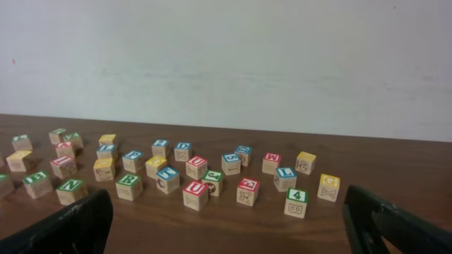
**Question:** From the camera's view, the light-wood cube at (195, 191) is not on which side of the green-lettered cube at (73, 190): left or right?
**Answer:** Left.

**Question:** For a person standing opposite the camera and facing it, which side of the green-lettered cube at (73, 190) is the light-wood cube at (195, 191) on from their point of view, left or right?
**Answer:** Left.

